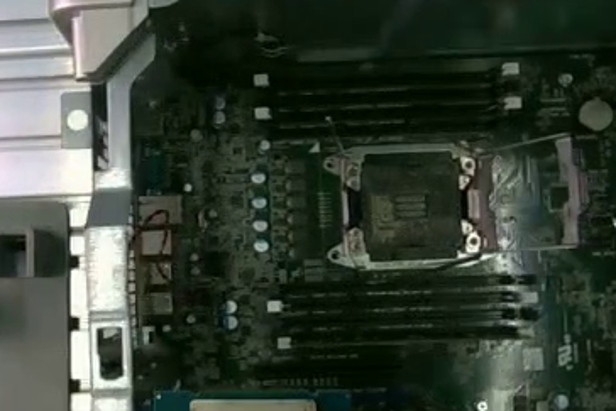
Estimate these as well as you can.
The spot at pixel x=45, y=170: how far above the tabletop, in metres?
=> approximately 0.000 meters
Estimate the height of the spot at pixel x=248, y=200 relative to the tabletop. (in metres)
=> approximately 0.015 meters
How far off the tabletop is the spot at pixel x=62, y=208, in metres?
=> approximately 0.000 meters
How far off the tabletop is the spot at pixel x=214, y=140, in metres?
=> approximately 0.015 meters
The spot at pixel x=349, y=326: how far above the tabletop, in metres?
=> approximately 0.015 meters
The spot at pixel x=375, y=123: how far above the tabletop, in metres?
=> approximately 0.017 meters
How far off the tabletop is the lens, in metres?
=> approximately 0.426 meters
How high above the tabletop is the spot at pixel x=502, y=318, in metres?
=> approximately 0.015 meters
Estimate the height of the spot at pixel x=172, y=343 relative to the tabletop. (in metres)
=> approximately 0.016 meters
